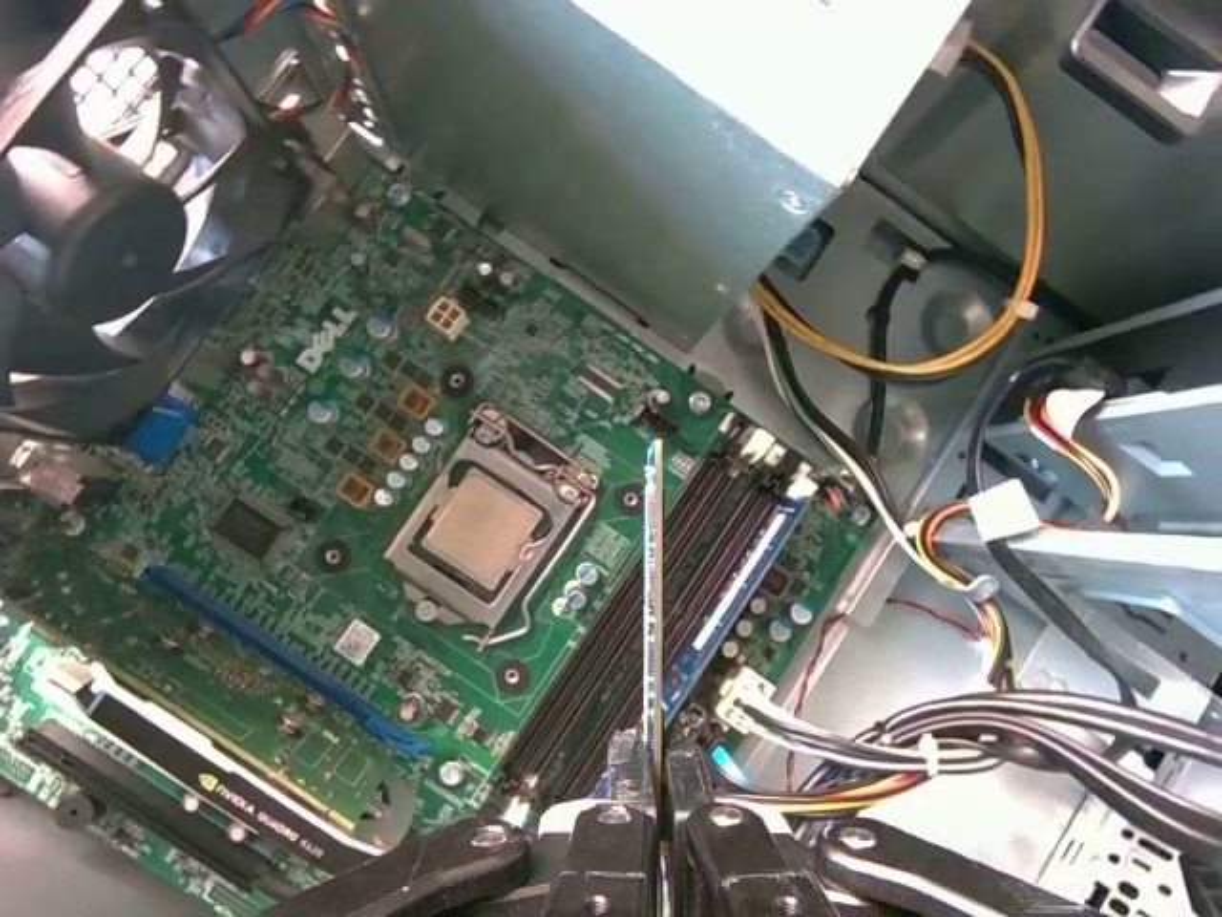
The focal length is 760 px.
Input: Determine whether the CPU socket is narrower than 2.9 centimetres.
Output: No.
